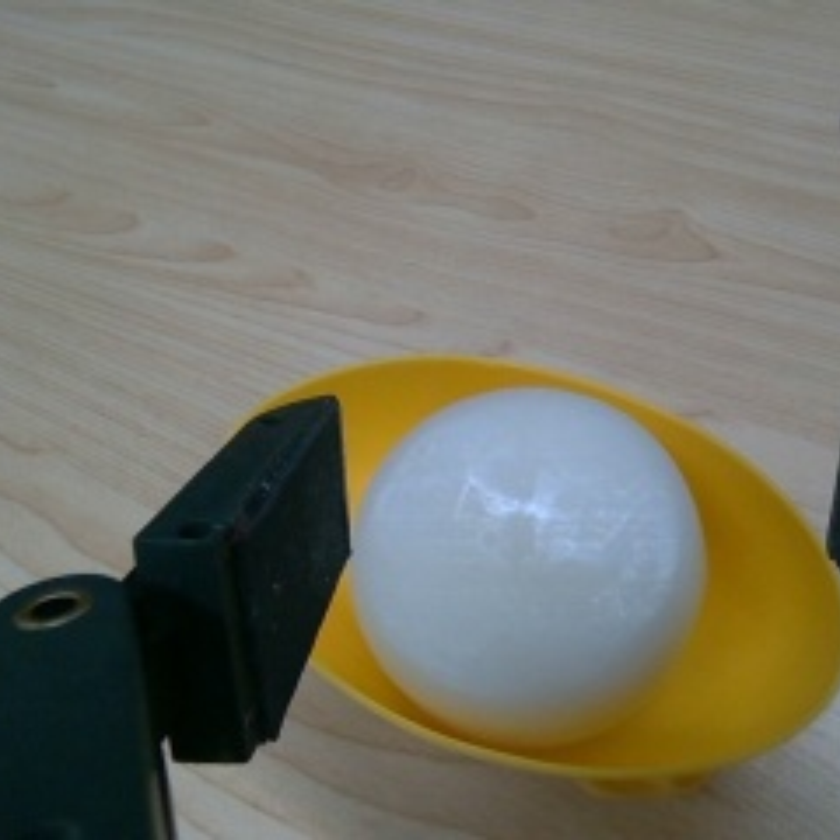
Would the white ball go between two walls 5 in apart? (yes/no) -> yes
